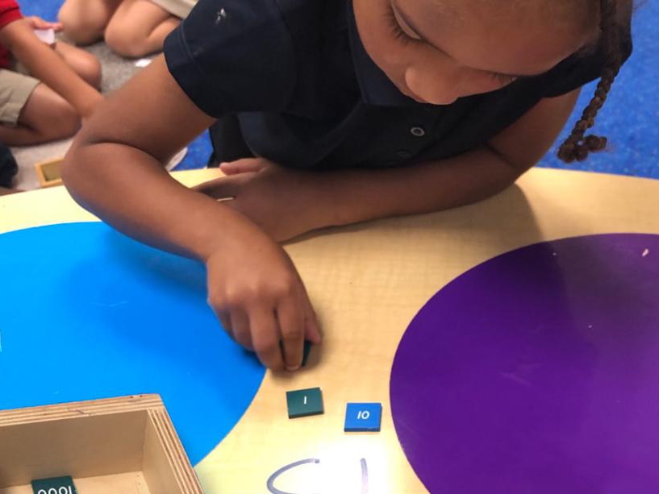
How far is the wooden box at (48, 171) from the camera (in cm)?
104.2
